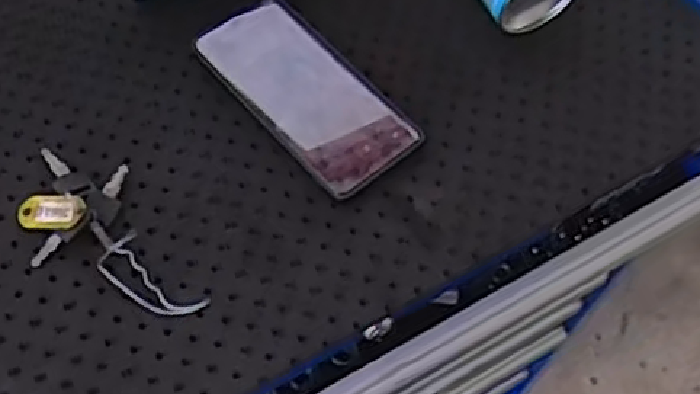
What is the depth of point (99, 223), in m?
0.547
